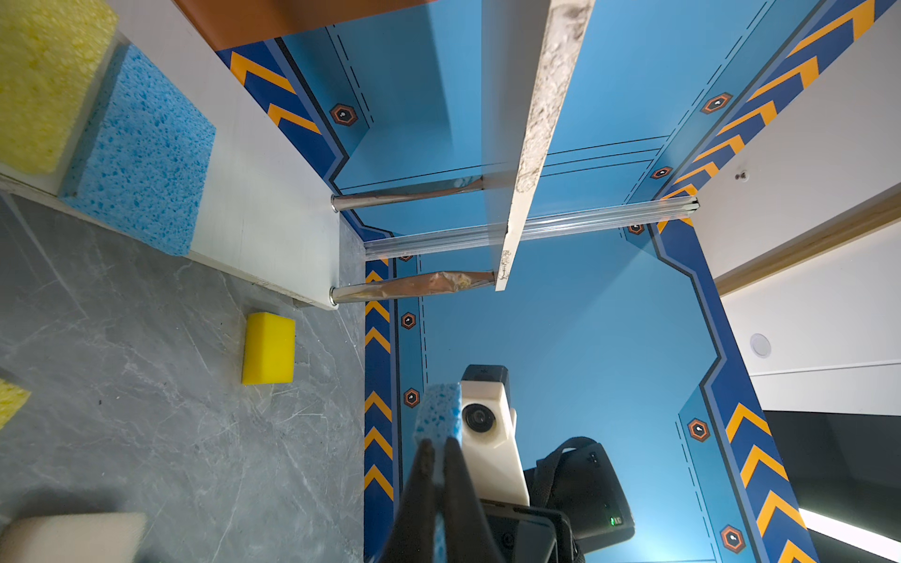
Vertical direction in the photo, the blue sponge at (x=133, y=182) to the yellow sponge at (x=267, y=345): down.
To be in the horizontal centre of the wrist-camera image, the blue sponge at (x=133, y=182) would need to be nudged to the right.
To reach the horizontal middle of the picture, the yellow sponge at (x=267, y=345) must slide right.
